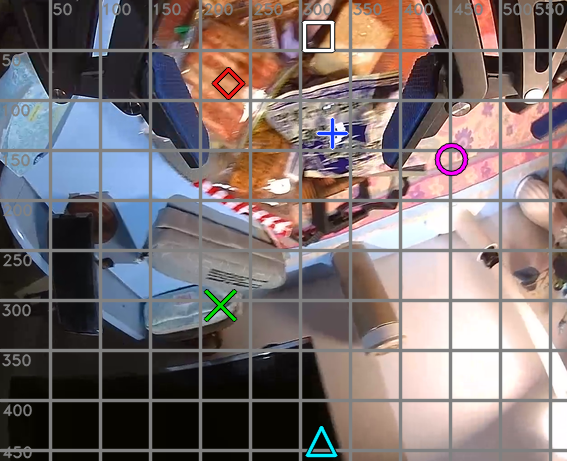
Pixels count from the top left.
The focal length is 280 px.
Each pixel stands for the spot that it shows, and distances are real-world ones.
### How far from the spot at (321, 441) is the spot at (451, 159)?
45.5 centimeters

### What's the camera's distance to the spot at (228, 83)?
17.2 centimeters

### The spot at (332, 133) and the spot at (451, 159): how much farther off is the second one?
16.3 centimeters

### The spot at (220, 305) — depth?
46.4 centimeters

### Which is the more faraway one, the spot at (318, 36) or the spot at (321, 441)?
the spot at (321, 441)

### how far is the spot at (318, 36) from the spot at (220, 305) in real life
42.3 centimeters

